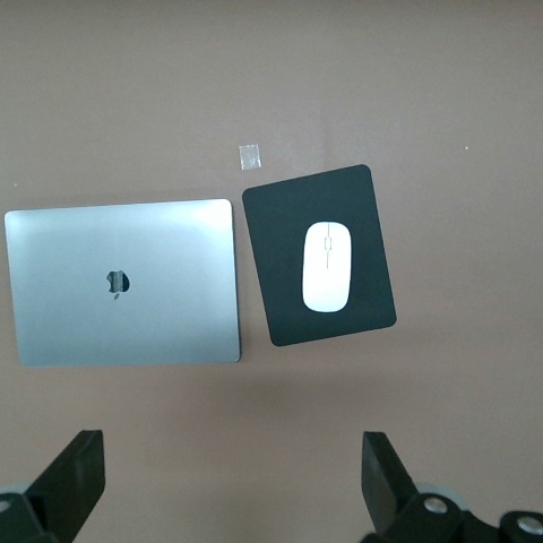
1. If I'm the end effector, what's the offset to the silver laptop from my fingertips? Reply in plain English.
0.174 m left, 0.014 m up and 0.409 m forward in the hand's frame.
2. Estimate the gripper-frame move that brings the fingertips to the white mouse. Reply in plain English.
0.093 m right, 0.062 m up and 0.396 m forward, relative to the hand.
